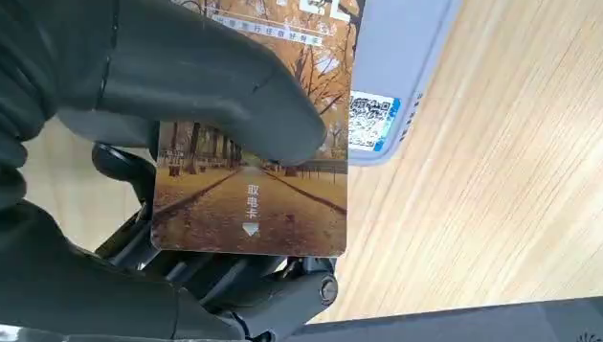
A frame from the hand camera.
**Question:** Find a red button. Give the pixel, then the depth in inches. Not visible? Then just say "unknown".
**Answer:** unknown

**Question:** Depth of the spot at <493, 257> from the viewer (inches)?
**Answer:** 9.8 inches.

